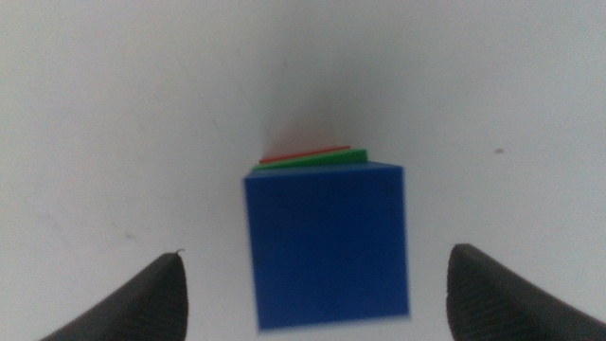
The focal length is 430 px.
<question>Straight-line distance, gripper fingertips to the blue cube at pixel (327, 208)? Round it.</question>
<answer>4 centimeters</answer>
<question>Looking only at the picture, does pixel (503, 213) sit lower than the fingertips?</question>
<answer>no</answer>
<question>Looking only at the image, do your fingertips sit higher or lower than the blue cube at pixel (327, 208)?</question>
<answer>lower</answer>
